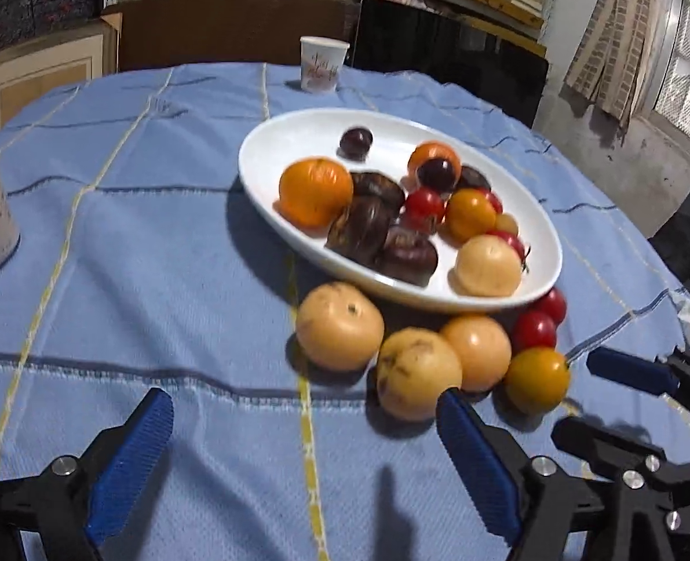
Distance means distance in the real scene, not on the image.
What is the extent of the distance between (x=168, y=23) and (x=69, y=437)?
1343 millimetres

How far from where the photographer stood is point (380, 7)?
1.019 meters

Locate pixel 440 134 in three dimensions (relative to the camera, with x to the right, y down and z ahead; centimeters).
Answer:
(10.3, -15.4, 34.6)

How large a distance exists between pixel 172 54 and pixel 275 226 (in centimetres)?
124.0

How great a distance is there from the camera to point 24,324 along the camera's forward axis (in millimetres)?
138

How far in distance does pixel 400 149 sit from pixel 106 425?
1.100 ft

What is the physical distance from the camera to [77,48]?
0.768 meters

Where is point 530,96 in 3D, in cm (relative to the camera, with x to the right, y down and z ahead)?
(95.0, -91.6, 143.9)

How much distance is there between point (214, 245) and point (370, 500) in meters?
0.170

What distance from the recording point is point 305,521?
0.116 meters

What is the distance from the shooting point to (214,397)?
14.2 centimetres

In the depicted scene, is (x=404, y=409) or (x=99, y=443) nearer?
(x=99, y=443)

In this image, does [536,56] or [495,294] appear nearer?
[495,294]

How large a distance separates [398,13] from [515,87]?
69.7 centimetres

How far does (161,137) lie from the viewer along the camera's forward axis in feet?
0.997

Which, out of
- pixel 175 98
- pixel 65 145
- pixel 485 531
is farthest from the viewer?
pixel 175 98

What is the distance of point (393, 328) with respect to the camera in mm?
196

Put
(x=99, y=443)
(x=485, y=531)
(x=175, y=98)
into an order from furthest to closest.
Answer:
1. (x=175, y=98)
2. (x=485, y=531)
3. (x=99, y=443)

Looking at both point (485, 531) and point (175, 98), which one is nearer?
point (485, 531)

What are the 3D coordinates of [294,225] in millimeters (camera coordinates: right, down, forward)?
(-31, -34, 220)

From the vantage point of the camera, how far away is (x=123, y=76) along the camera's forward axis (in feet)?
1.497

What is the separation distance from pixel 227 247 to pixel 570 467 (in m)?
0.246

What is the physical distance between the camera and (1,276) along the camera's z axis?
0.504 ft
